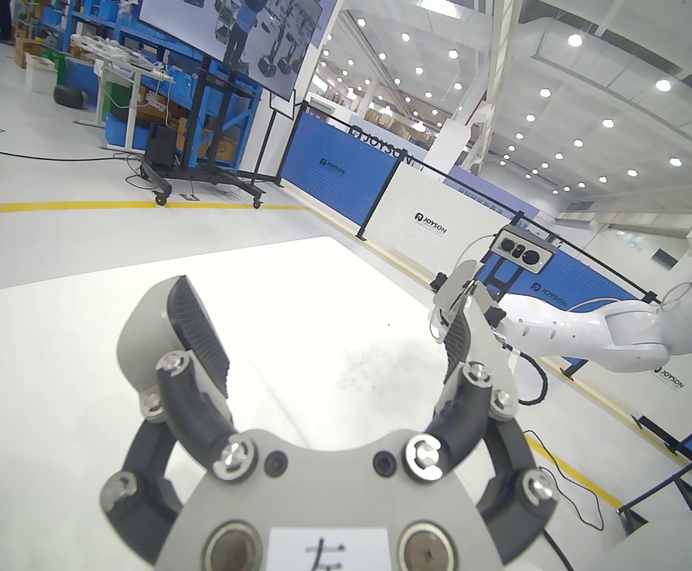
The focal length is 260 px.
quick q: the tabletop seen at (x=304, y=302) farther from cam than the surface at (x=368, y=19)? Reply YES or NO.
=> NO
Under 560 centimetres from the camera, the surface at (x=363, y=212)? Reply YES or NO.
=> YES
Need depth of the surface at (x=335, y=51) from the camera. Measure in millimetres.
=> around 6353 millimetres
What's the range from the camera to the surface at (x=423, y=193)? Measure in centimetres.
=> around 294.9 centimetres
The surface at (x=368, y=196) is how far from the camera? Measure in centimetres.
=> around 321.7 centimetres
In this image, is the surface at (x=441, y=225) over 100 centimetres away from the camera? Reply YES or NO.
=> YES
